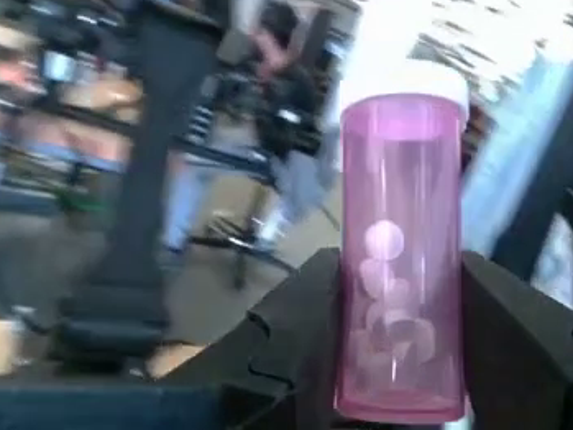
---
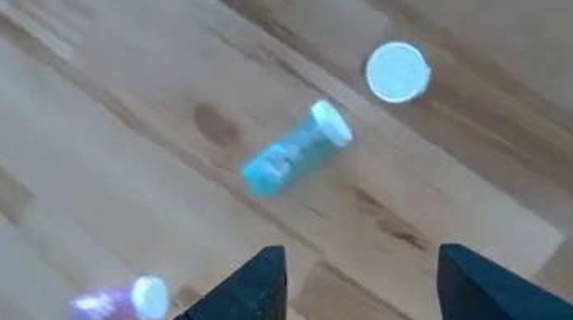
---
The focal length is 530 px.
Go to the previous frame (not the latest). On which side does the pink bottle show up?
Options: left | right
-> right
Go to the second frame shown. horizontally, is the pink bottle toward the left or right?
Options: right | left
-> left
